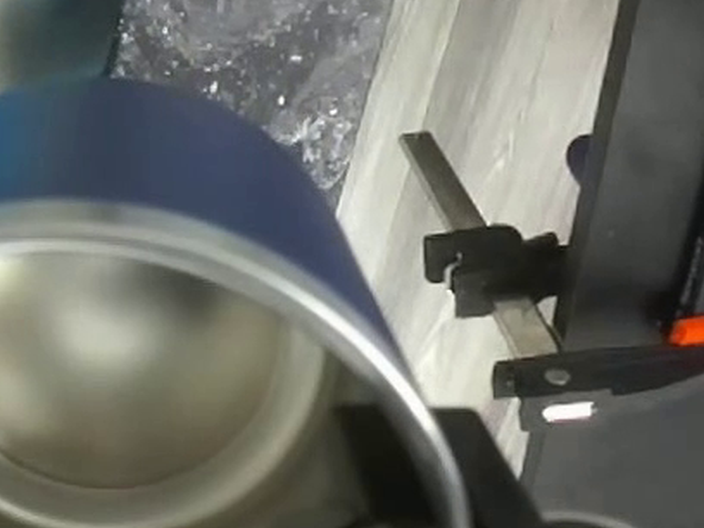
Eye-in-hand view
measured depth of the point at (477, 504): 144 millimeters
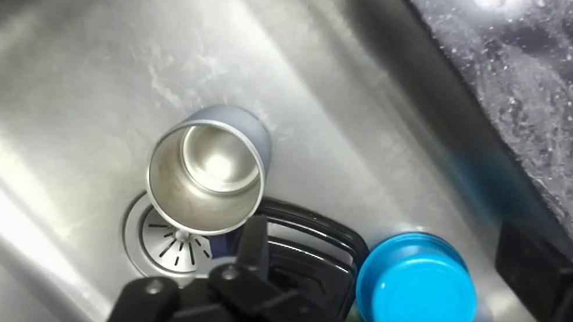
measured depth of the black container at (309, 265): 395 millimeters
